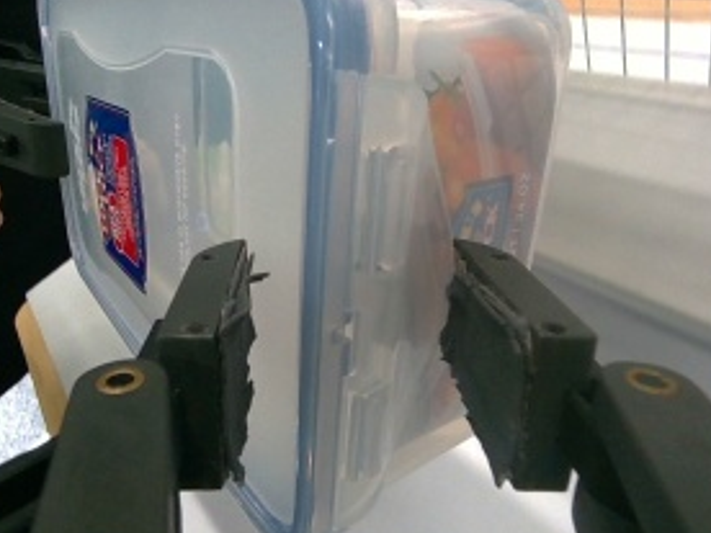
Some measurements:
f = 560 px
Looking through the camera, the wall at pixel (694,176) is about 12.2 inches away.
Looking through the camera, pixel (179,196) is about 6.4 inches away.
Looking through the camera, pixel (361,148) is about 3.5 inches away.
